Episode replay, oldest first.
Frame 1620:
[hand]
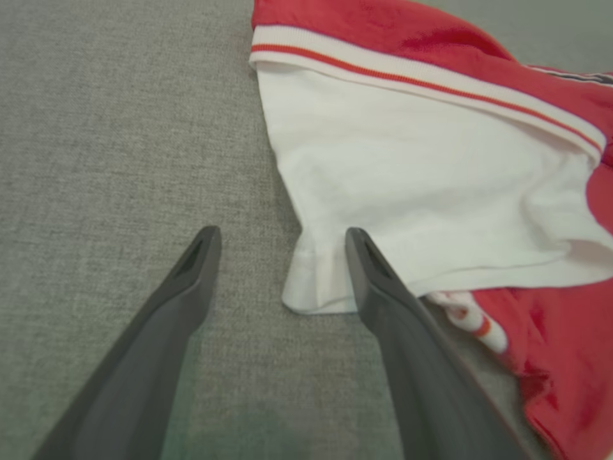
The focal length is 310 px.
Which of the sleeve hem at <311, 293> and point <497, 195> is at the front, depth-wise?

The sleeve hem at <311, 293> is nearer.

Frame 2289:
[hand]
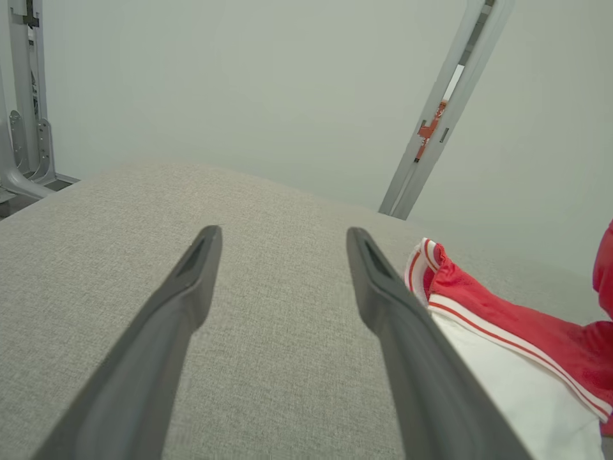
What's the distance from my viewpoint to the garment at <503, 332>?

30.3 cm.

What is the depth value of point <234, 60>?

It's about 71.1 cm away.

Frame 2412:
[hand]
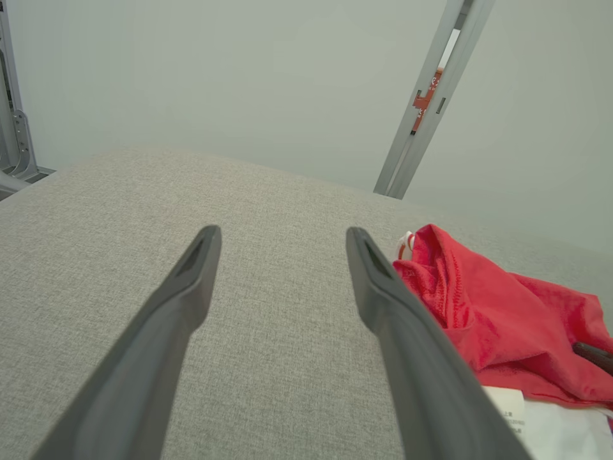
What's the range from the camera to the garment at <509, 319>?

About 26.1 cm from the camera.

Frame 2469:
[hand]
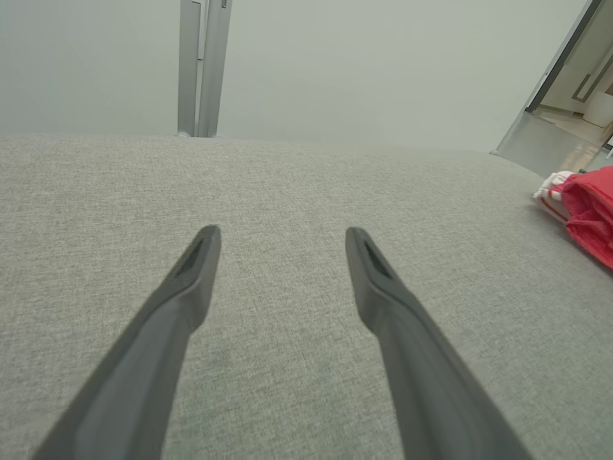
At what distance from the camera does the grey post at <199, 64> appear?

Roughly 53.9 cm.

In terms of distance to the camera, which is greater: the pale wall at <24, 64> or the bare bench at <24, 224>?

Farther: the pale wall

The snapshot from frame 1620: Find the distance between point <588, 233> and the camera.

Close to 11.4 cm.

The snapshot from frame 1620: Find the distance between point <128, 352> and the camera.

Roughly 6.1 cm from the viewpoint.

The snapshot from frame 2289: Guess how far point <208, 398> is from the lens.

20.1 cm or so.

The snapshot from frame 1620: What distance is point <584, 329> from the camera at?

The depth is 11.3 cm.

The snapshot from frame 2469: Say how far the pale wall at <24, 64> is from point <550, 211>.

That's roughly 74.7 cm.

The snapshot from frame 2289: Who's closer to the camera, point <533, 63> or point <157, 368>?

The closer one is point <157, 368>.

